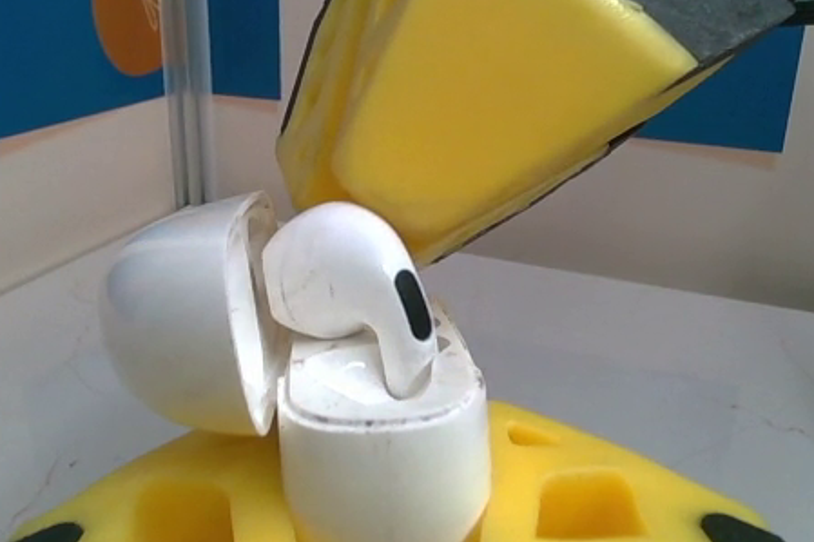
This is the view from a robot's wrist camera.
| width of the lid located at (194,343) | 16 mm. |
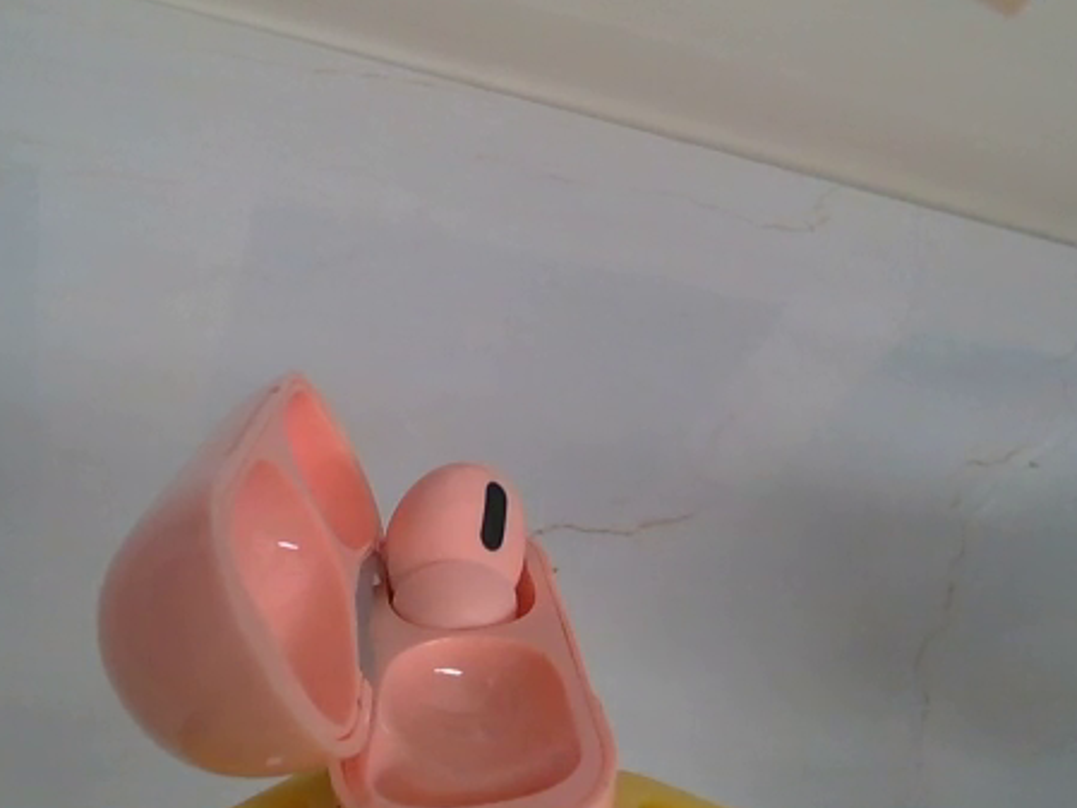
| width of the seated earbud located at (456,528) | 14 mm. |
